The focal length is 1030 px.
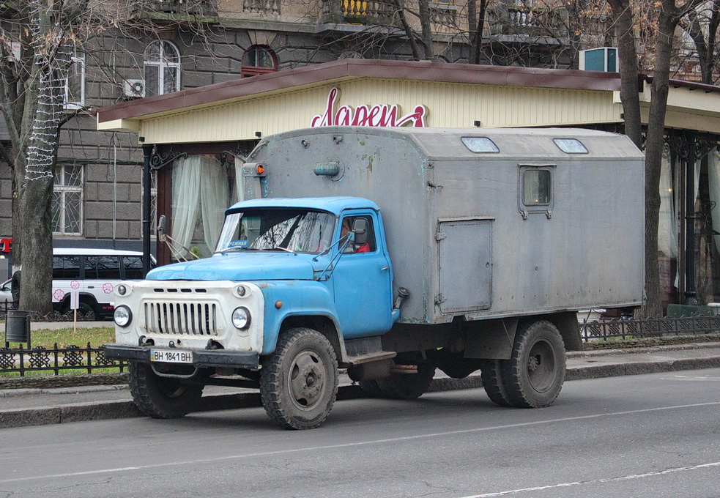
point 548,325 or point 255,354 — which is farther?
point 548,325

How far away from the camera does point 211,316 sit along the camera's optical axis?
31.9ft

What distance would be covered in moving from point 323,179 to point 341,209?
1033mm

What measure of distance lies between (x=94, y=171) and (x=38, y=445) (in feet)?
78.0

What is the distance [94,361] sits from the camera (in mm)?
14023

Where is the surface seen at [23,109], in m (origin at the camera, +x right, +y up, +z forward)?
(-8.20, 3.40, 25.16)

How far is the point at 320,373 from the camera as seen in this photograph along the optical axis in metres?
10.1

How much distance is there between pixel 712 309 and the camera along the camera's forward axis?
2091cm

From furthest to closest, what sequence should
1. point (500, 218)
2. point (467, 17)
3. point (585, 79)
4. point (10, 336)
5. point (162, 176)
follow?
point (467, 17) → point (162, 176) → point (585, 79) → point (10, 336) → point (500, 218)

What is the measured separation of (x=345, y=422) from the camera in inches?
425

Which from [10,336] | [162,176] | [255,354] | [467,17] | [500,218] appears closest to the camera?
[255,354]

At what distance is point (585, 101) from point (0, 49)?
13.6m

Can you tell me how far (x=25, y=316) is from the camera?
13.7 m

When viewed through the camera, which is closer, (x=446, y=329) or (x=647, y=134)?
(x=446, y=329)

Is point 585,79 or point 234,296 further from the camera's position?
point 585,79

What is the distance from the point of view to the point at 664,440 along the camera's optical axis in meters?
9.45

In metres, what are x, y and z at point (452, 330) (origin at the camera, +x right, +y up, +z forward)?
(1.07, -0.95, 11.95)

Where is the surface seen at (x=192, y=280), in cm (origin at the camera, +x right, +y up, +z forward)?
(-161, -31, 992)

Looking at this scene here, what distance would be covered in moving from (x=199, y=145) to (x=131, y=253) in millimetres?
5828

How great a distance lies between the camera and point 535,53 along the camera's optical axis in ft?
109

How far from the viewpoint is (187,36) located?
1310 inches

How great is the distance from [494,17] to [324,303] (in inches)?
954

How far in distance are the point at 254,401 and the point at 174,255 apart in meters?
2.12
